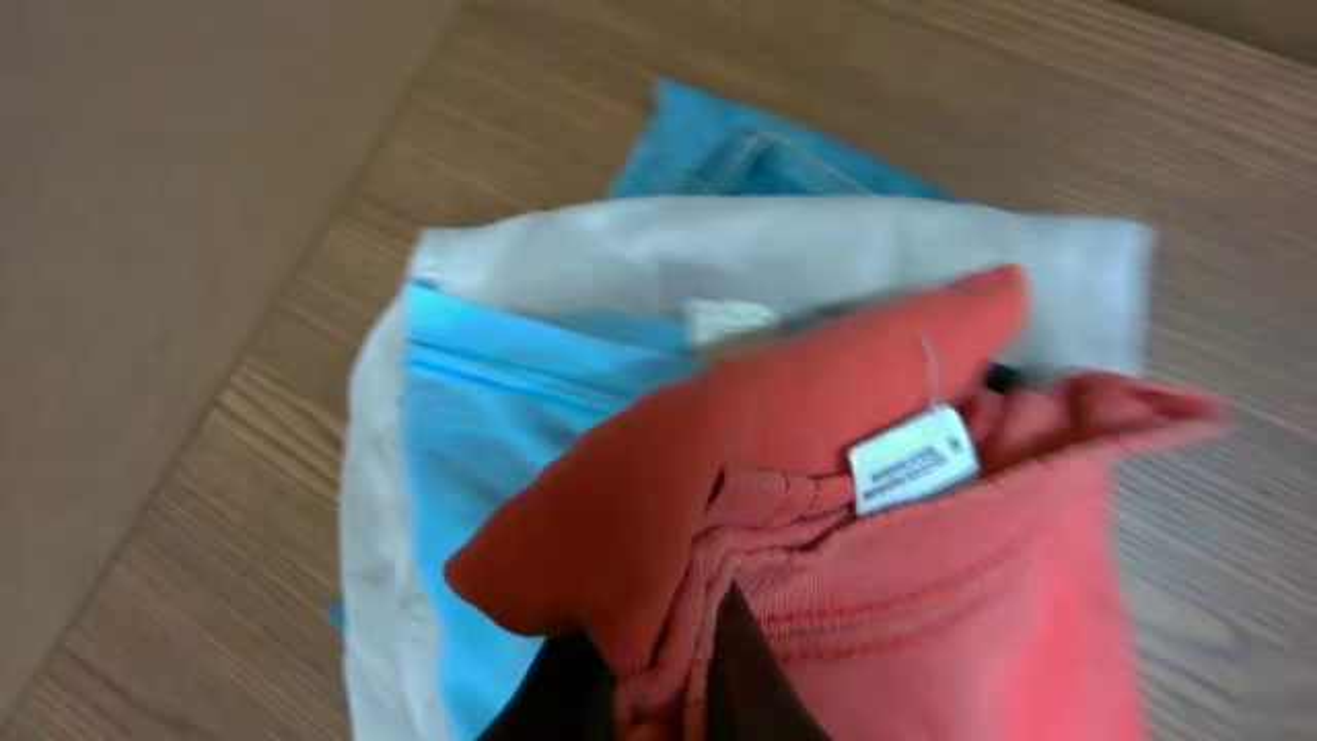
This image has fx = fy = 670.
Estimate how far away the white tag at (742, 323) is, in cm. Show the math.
Real size ≈ 3.2 cm
Opposite edges: (688, 323), (778, 323)
Size in pixels = 778 - 688 = 90 px
Distance from the camera = focal length * real size / size in pixels = 670 * 3.2 / 90 = 23.8 cm
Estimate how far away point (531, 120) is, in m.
0.360
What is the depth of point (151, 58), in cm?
28.2
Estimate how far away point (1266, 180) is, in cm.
30.9
